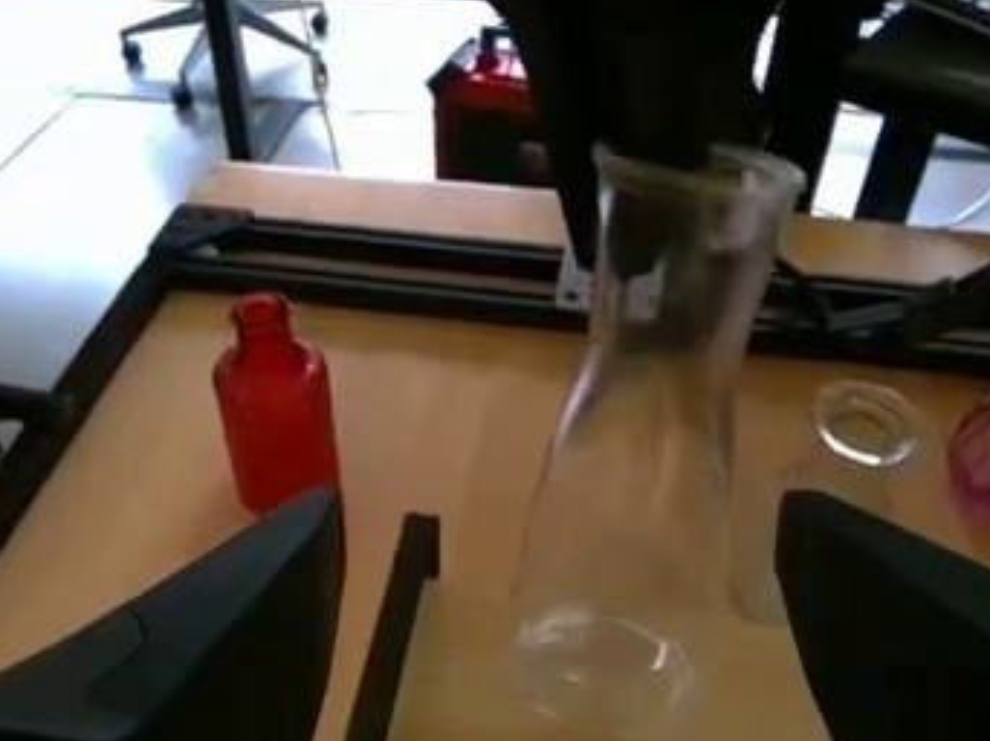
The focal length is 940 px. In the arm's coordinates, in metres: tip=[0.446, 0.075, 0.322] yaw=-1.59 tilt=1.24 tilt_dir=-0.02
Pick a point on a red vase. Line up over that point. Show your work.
Red vase: pixel (273, 369)
Going straight down, the gripper lands: below the picture
Offset right in the picture ≈ -0.109 m
Offset up in the picture ≈ 0.295 m
Picture right, in the arm's axes = (cos(yaw), sin(yaw)) = (cos(-1.59), sin(-1.59)) = (-0.019, -1.000)
Picture up, in the arm's axes = (-sin(yaw), cos(yaw)) = (1.000, -0.019)
Move = offset right × picture right + offset up × picture up = -0.109 × (-0.019, -1.000) + 0.295 × (1.000, -0.019) = (0.297, 0.103) m
Goal = tip + move = (0.446, 0.075) + (0.297, 0.103) = (0.743, 0.178) m
Distance to move = √(0.297² + 0.103²) = 0.314 m
Already lined up (within 0.02 m)? 0.314 ≥ 0.02, so no
